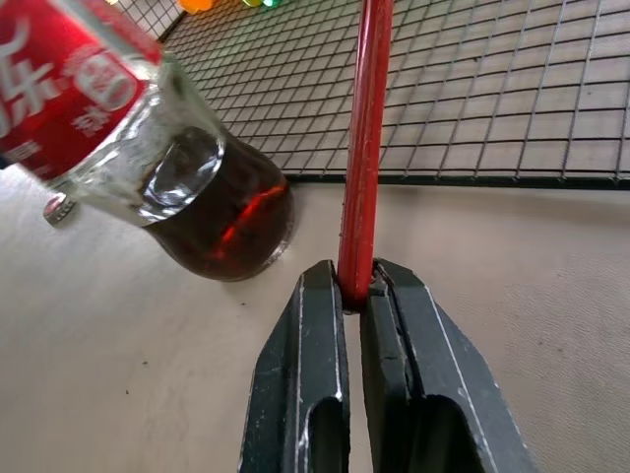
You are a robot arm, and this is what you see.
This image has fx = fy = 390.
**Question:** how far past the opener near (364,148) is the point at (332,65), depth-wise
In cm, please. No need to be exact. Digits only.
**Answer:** 14

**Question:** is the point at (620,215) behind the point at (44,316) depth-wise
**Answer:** no

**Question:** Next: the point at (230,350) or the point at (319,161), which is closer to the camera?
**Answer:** point at (230,350)

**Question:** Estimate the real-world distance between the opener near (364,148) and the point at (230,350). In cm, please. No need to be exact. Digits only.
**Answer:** 10

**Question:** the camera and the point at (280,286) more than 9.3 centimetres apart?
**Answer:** yes

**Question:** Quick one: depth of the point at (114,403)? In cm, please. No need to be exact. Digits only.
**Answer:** 17

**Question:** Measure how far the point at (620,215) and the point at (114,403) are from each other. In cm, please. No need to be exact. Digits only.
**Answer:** 20

